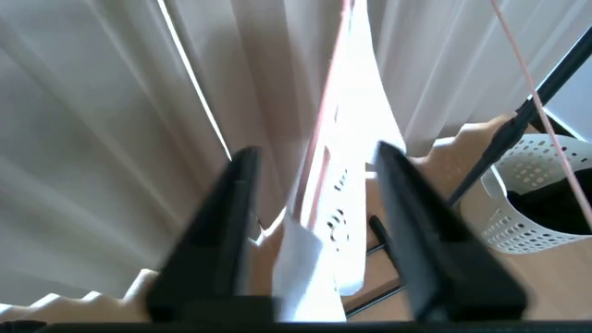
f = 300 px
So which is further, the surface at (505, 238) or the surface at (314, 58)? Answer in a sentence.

The surface at (505, 238) is the more distant one.

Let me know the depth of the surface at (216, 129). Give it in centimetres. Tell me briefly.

About 68.0 centimeters.

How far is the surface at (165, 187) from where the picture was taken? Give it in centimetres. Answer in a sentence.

The surface at (165, 187) sits about 76.9 centimeters away.

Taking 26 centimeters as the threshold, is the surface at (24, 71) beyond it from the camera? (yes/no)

yes

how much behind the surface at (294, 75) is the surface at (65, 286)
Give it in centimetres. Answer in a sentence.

That's about 28.7 centimeters.

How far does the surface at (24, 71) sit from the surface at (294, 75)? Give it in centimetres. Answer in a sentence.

They're about 44.7 centimeters apart.

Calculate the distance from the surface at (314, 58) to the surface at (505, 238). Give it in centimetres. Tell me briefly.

Straight line: 90.3 centimeters.

